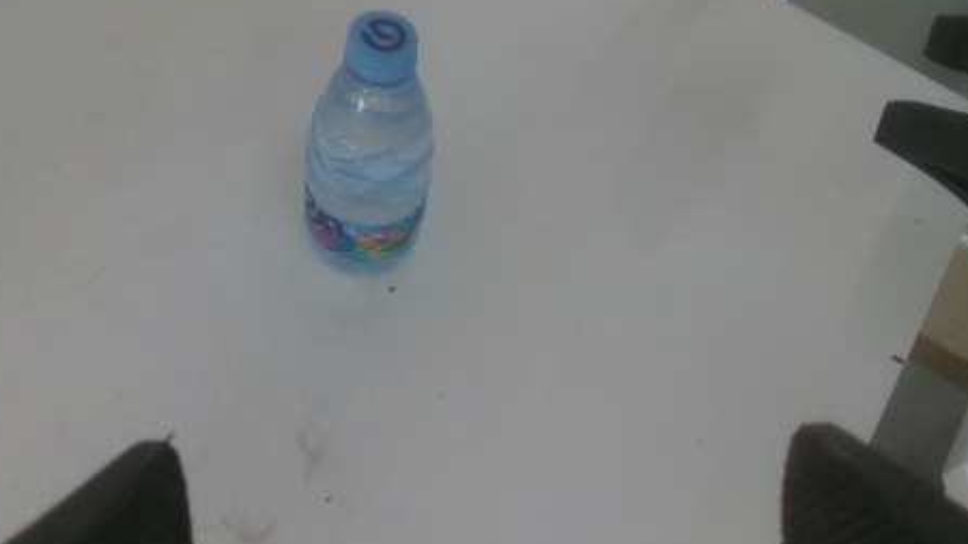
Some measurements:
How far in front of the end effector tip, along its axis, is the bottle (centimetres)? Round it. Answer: Roughly 35 cm
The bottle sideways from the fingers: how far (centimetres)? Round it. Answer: 4 cm left
